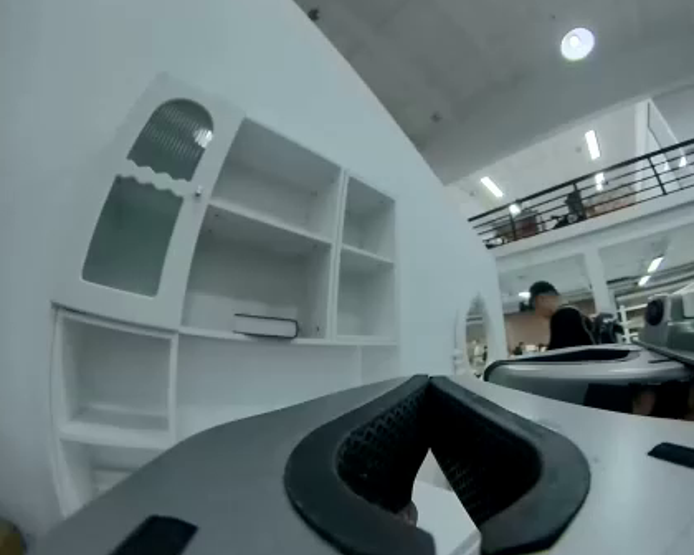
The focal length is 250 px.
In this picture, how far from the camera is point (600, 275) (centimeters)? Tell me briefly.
The depth of point (600, 275) is 219.2 cm.
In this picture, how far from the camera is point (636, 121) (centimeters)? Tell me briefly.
The depth of point (636, 121) is 182.7 cm.
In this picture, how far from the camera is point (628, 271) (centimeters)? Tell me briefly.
The depth of point (628, 271) is 237.2 cm.
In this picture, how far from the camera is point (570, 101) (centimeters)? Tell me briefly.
The depth of point (570, 101) is 230.3 cm.
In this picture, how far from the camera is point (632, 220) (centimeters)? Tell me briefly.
The depth of point (632, 220) is 181.4 cm.
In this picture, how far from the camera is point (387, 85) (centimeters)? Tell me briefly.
The depth of point (387, 85) is 327.1 cm.
